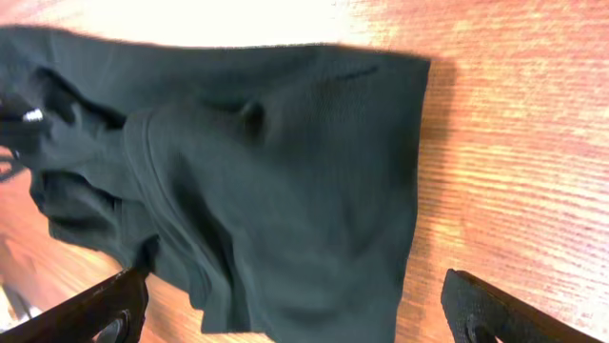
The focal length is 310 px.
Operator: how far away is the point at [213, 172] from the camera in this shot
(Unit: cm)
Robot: 15.6 cm
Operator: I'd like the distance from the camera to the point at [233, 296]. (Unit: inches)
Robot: 8.4 in
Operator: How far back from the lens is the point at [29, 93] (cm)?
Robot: 26.4 cm
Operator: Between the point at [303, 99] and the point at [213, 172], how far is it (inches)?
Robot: 2.4 in
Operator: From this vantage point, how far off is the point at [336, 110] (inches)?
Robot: 4.9 in
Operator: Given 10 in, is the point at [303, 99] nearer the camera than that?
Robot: yes
